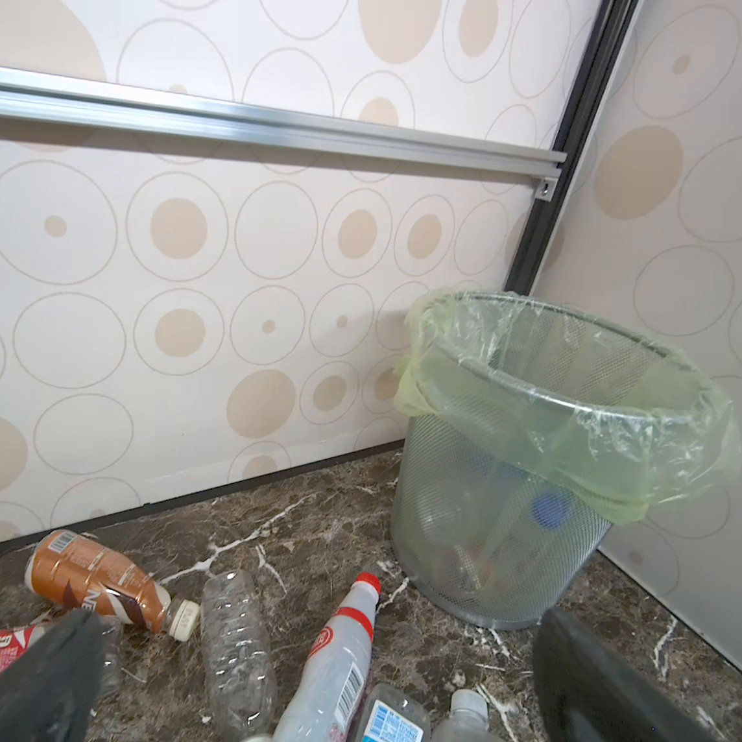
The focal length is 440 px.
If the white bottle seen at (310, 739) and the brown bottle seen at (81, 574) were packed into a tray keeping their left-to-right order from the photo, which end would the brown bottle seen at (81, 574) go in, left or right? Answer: left
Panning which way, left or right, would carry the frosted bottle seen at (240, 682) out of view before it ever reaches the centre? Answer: right
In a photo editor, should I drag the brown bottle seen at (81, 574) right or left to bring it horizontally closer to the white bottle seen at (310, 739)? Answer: right
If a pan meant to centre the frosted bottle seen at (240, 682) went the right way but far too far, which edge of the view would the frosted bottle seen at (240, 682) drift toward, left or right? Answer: right
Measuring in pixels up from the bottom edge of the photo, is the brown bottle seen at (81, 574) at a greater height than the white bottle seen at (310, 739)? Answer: yes
